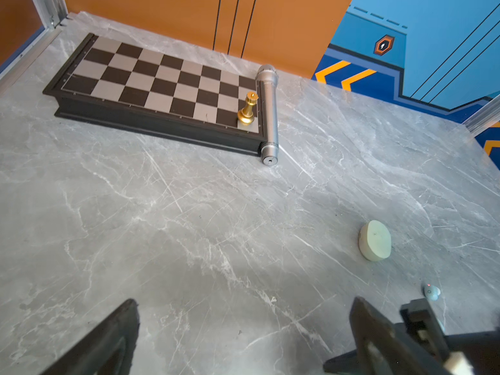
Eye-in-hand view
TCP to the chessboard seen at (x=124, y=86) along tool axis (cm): 30.0
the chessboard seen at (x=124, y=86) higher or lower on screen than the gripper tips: higher
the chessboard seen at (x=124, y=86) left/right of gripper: left
